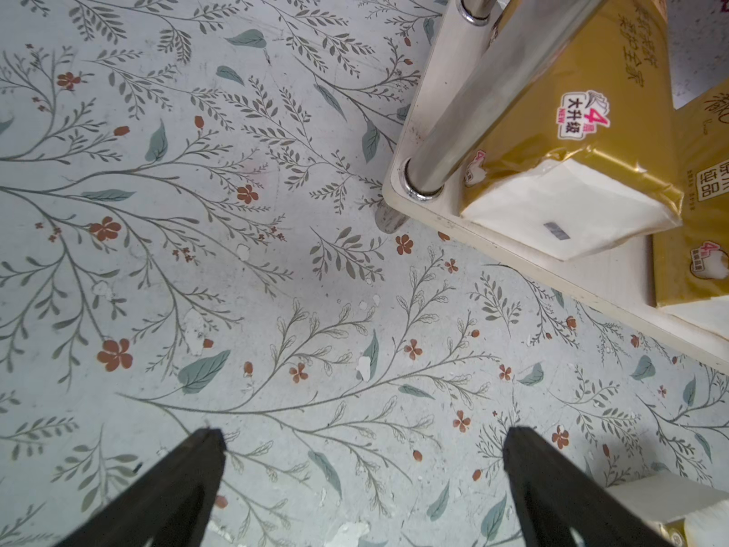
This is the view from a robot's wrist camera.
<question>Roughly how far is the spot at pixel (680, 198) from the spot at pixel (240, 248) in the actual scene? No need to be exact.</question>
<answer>243 mm.</answer>
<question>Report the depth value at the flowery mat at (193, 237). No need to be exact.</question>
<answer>211 mm.</answer>
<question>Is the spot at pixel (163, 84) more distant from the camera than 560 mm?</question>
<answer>No.</answer>
